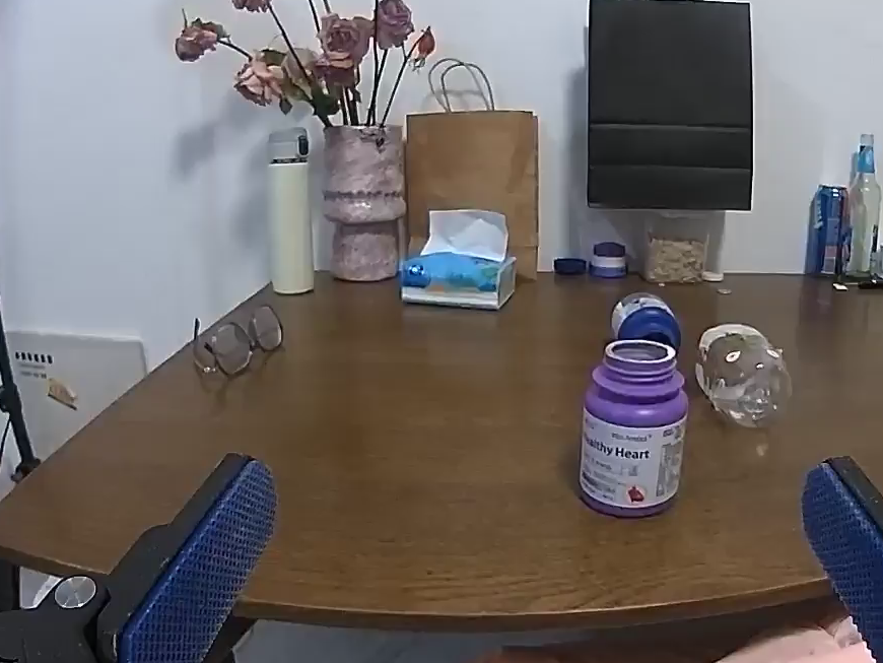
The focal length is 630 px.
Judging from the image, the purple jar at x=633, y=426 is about 4.2 inches long.
